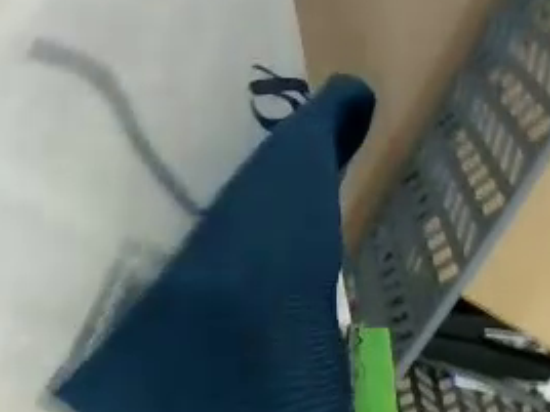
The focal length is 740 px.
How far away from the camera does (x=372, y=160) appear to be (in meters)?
0.39

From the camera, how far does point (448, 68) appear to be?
0.37 m

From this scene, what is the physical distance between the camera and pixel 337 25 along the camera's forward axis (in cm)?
35.3

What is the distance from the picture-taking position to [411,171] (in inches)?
14.78

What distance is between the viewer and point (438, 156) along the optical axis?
35.3 centimetres
